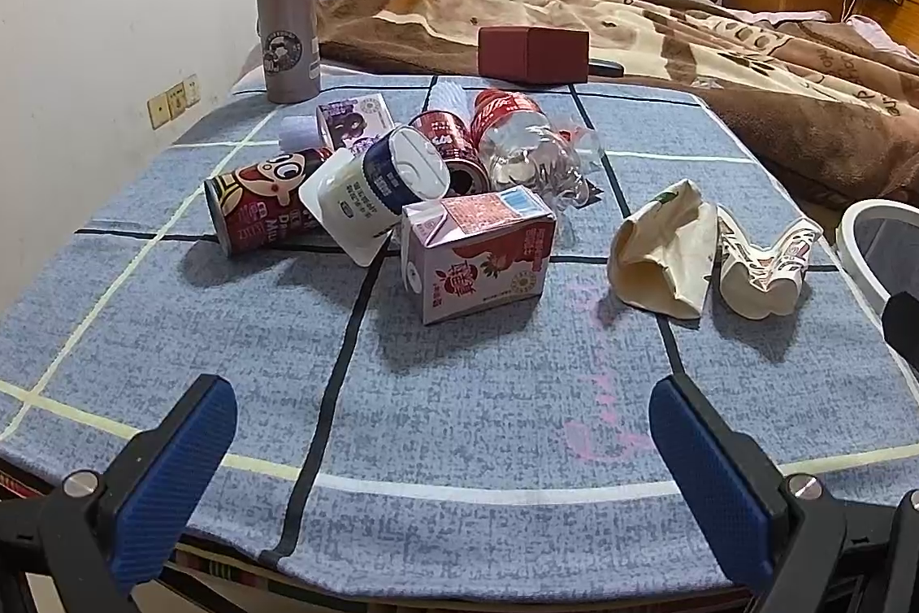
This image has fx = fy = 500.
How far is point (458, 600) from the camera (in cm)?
13.2
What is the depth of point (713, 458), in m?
0.075
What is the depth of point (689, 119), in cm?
48.0
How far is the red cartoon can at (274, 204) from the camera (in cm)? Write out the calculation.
Physical size ≈ 5.0 cm
Edge pixels: (259, 161), (286, 238)
Size in pixels = √((286 − 259)² + (238 − 161)²) = 82 px
Depth = focal length × physical size / size in pixels = 500 × 5.0 / 82 = 30.5 cm
